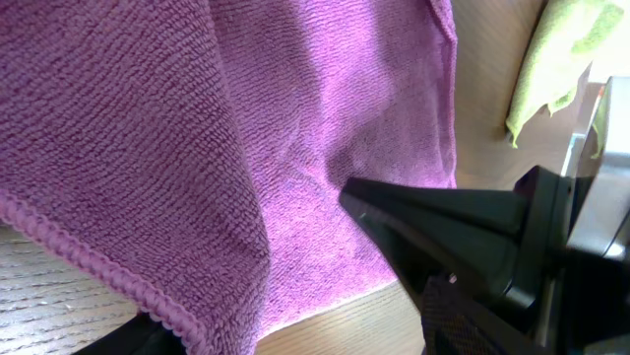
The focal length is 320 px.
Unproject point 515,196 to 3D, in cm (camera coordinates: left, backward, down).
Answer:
(-8.4, -13.4, 0.8)

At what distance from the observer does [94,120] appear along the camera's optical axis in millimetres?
92

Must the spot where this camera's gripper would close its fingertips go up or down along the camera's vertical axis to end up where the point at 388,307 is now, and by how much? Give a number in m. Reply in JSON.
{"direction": "down", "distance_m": 0.081}

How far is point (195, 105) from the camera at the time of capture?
0.10 m

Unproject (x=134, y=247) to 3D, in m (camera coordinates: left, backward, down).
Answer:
(0.052, -0.090, 0.019)

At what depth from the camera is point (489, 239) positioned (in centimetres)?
12.3

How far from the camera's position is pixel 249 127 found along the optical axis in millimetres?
138

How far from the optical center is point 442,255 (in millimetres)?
127

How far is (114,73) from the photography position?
0.09m

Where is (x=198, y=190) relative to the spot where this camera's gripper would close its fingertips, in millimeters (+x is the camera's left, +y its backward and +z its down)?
(38, -9, -30)

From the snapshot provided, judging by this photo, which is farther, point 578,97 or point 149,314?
point 578,97

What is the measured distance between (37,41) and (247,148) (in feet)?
0.24

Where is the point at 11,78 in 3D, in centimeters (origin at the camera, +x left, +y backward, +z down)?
(8.1, -8.4, -2.6)

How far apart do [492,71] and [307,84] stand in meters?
0.26

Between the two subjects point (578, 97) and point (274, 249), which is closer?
point (274, 249)

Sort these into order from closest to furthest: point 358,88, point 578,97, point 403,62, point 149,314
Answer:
point 149,314 → point 358,88 → point 403,62 → point 578,97

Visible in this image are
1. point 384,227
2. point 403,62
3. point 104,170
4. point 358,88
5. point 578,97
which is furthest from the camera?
point 578,97

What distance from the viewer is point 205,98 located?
0.10m

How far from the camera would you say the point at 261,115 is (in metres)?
0.14

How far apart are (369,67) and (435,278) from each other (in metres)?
0.14

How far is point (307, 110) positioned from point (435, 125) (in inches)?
5.28

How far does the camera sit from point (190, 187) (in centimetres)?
10.4

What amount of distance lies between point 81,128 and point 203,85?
3.7 cm

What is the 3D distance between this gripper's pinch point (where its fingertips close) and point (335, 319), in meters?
0.15

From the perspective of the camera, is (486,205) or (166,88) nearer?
(166,88)

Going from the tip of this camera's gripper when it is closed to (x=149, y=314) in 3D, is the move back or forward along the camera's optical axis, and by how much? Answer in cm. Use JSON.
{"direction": "back", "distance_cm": 2.7}

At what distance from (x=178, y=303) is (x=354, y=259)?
15.5 centimetres
